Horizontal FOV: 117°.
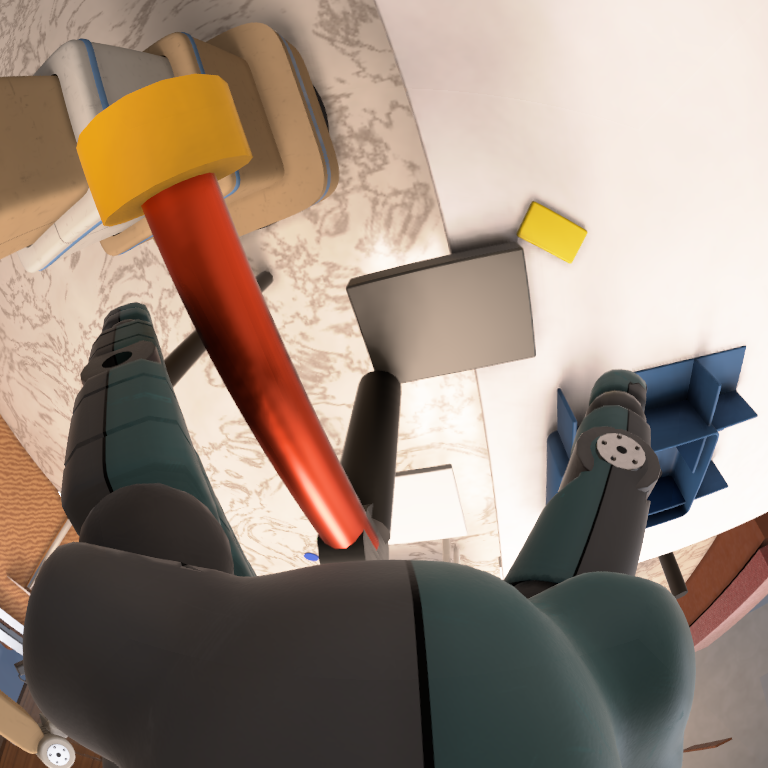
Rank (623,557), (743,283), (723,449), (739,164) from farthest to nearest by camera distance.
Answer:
(723,449) > (743,283) > (739,164) > (623,557)

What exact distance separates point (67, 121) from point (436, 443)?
1373mm

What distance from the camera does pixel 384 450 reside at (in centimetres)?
22.9

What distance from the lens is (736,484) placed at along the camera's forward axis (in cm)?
38.5

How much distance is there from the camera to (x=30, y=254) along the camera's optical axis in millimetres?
346

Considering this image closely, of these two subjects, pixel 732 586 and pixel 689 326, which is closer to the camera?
pixel 689 326

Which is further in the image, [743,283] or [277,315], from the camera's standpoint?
[277,315]

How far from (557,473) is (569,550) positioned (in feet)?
0.879

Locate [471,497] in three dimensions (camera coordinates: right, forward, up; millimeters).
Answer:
(377, 1545, -489)

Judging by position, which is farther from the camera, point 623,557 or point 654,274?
point 654,274

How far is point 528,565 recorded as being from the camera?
0.264 feet

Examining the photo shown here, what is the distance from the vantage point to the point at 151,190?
3.01 inches

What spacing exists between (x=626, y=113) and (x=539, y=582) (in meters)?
0.303

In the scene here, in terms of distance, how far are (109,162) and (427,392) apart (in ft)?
3.989

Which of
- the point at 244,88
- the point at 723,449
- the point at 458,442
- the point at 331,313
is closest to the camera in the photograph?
the point at 723,449

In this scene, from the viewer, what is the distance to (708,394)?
0.266 metres

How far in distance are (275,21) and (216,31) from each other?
179 mm

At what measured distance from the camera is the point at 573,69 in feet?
0.572

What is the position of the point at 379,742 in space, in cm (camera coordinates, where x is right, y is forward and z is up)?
(0.0, 1.7, -2.4)

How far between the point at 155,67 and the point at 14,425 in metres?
2.672

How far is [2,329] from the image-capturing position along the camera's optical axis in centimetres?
125.3

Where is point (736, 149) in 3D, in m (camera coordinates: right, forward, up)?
(0.299, 0.173, 0.199)

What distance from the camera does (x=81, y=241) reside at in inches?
15.59
